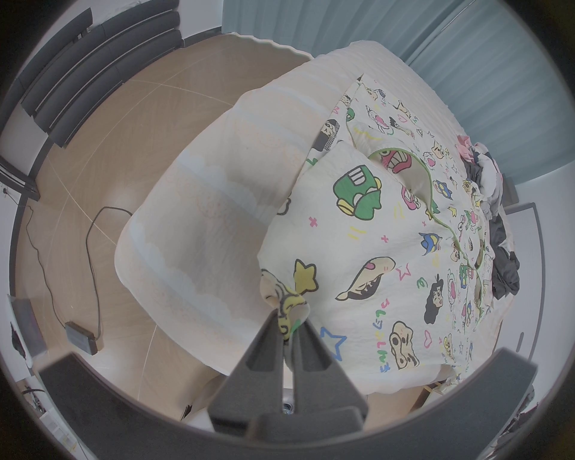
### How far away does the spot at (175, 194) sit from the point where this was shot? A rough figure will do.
approx. 11 cm

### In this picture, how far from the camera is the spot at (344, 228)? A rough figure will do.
approx. 12 cm

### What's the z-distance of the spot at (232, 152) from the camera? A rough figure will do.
approx. 12 cm

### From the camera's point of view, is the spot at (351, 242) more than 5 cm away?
yes

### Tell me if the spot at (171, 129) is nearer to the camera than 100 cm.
yes

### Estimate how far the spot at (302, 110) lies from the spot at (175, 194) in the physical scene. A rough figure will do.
approx. 16 cm

